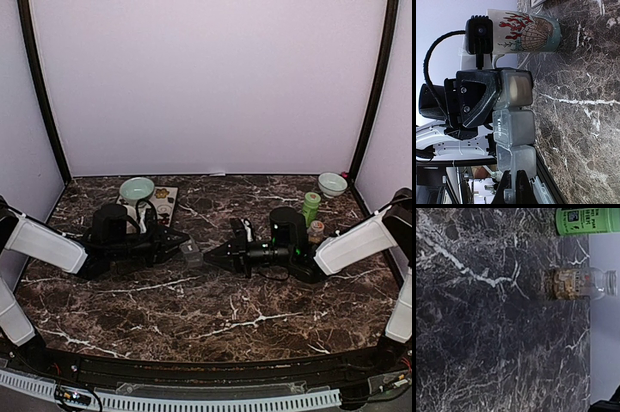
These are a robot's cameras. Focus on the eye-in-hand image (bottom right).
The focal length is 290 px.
- required jaw opening for the pills near (562, 283): 47 mm.
- the pills near (562, 283) maximum length: 98 mm.
